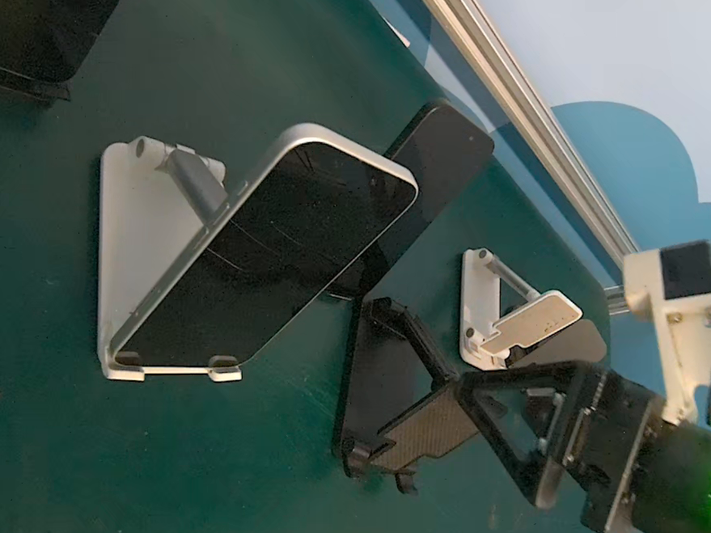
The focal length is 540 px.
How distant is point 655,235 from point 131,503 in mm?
696

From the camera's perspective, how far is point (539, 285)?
2.081 feet

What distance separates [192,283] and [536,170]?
496mm

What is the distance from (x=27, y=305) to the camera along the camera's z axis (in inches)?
10.40

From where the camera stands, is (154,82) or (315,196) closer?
(315,196)

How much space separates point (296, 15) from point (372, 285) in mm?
199

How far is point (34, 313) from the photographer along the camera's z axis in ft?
0.870

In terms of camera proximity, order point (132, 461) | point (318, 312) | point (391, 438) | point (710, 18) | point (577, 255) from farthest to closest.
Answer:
point (577, 255)
point (710, 18)
point (318, 312)
point (391, 438)
point (132, 461)

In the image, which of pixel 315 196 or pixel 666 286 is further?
pixel 666 286

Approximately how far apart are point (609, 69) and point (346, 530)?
18.21 inches

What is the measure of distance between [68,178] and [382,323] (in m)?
0.210

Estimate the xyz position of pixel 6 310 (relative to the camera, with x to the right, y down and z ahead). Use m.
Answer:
(-0.143, 0.018, 0.259)

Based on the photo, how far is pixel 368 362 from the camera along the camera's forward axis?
0.394 metres

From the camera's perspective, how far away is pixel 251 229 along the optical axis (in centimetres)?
22.0

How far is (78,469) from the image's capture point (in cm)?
26.2

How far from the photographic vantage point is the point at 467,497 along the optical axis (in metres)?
0.450

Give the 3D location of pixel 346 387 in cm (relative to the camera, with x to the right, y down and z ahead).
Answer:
(-0.3, 7.9, 37.6)

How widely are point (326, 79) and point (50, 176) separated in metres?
0.216

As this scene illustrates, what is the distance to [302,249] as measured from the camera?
0.786 feet

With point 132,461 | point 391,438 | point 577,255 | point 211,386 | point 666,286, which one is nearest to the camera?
point 666,286

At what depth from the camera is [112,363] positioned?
10.54 inches

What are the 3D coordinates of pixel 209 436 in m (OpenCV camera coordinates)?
(-0.074, 0.086, 0.306)

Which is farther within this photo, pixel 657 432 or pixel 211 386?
pixel 211 386
